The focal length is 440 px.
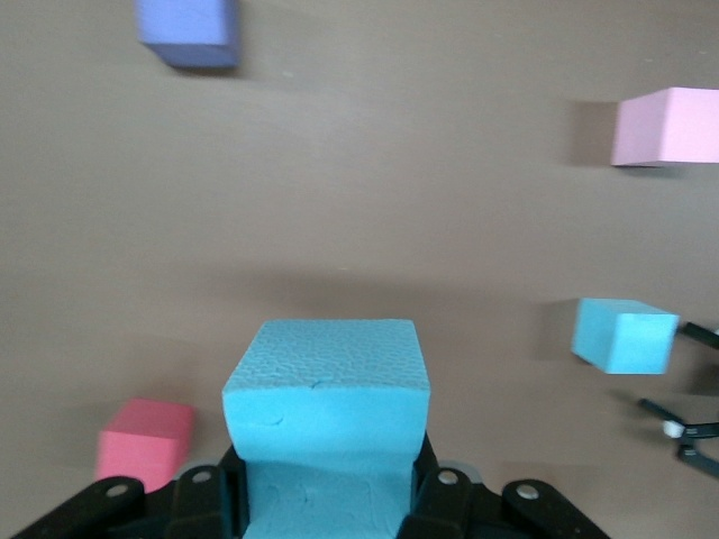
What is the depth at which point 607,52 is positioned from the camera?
403 millimetres

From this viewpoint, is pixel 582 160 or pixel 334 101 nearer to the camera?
pixel 334 101

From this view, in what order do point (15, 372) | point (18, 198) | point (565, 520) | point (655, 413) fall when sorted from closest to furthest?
point (565, 520), point (18, 198), point (15, 372), point (655, 413)

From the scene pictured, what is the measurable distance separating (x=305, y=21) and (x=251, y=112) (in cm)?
9.0

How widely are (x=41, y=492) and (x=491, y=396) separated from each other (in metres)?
0.47

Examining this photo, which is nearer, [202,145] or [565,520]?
[565,520]

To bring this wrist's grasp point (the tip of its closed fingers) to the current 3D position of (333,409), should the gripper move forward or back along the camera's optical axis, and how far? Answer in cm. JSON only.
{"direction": "back", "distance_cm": 3.9}

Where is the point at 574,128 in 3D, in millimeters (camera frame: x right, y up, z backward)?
(203, 140, -415)

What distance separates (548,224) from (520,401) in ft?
0.63

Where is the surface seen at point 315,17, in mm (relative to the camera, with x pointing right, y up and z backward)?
(-41, 221, -372)

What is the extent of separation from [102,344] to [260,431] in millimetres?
362

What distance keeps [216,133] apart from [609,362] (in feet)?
1.35

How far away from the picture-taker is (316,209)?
407 mm

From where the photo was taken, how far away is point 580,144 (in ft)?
1.38

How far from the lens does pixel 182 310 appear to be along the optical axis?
1.358 feet

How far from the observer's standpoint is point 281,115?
1.266 ft

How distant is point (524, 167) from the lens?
1.372 feet

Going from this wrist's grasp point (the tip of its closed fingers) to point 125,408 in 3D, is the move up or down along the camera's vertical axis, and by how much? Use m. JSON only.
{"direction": "down", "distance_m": 0.064}

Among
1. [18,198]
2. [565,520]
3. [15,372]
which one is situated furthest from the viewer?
[15,372]

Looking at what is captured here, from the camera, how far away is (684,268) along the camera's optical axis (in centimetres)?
45.9

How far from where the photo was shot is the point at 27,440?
0.43m

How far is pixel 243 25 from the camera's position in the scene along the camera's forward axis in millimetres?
367

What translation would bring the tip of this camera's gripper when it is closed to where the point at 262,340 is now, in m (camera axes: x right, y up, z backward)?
(-0.028, 0.037, 0.000)

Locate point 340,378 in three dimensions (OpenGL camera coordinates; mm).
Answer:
(-7, -31, -131)

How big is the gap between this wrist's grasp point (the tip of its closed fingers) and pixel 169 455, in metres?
0.28

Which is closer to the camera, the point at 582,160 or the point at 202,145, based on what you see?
the point at 202,145

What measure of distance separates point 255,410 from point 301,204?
0.30 metres
